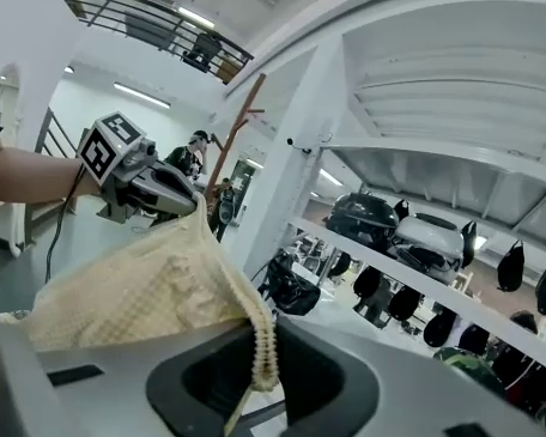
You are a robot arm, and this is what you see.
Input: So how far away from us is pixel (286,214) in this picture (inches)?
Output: 37.5
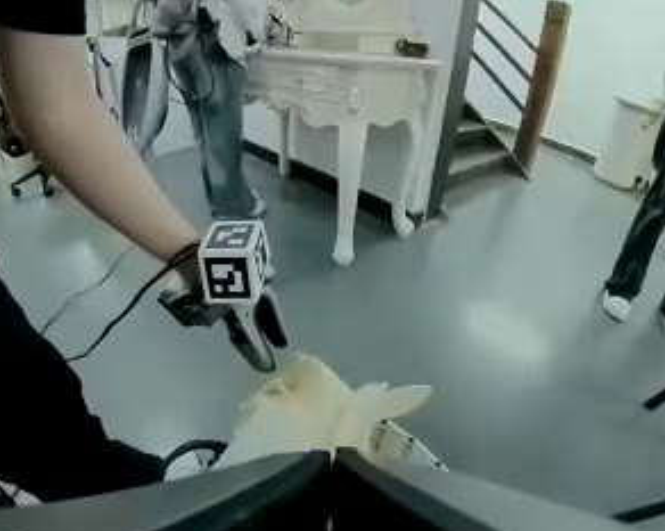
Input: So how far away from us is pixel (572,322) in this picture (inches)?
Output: 44.6
